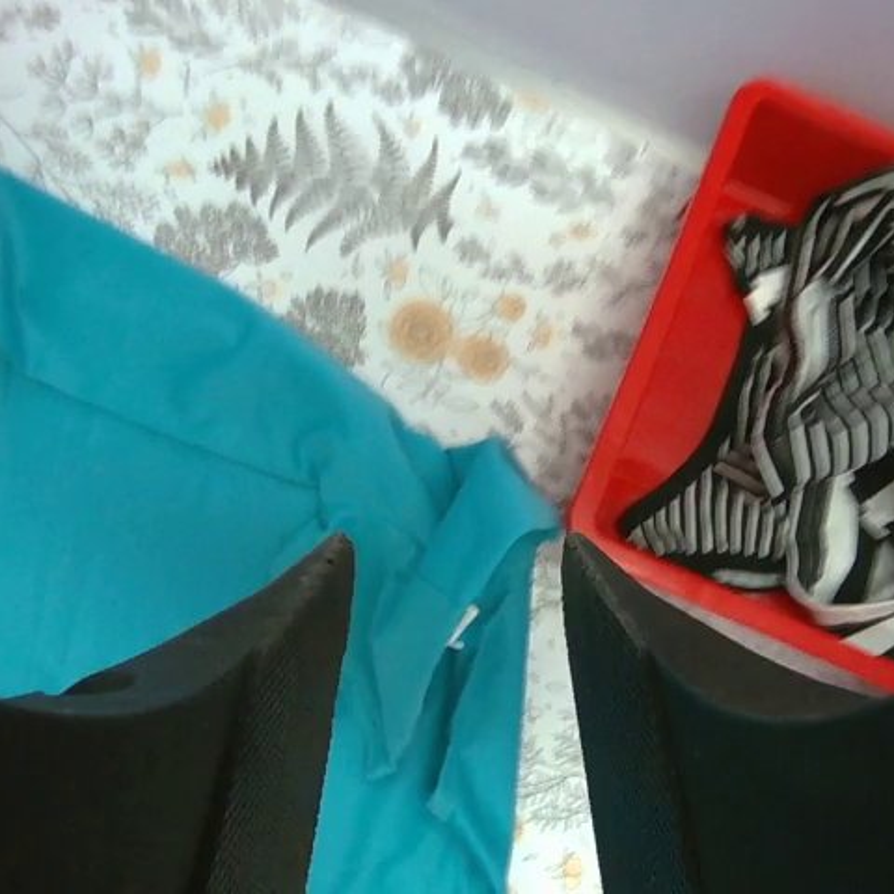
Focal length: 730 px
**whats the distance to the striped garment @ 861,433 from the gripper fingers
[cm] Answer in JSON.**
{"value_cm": 29.7}

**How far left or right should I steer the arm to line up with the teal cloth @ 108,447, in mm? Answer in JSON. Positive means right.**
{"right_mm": -204}

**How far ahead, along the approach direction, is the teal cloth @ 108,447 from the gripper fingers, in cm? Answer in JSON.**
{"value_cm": 19.2}

